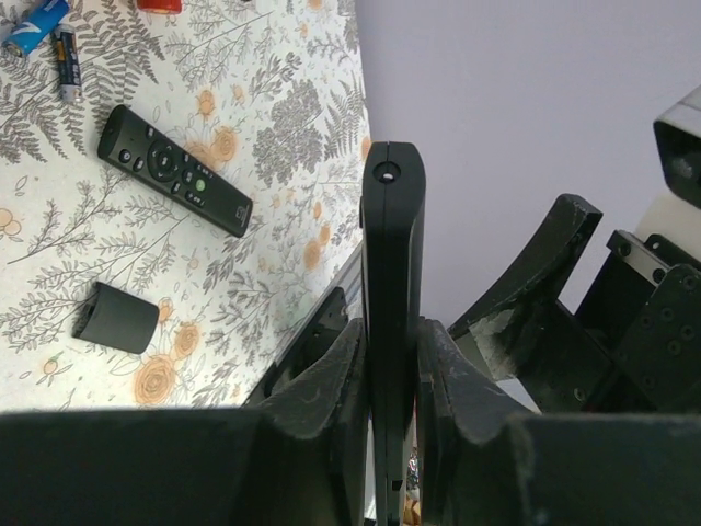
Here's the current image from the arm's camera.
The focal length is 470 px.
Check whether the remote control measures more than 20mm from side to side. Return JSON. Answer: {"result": true}
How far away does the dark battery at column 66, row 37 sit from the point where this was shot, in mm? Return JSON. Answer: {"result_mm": 268}
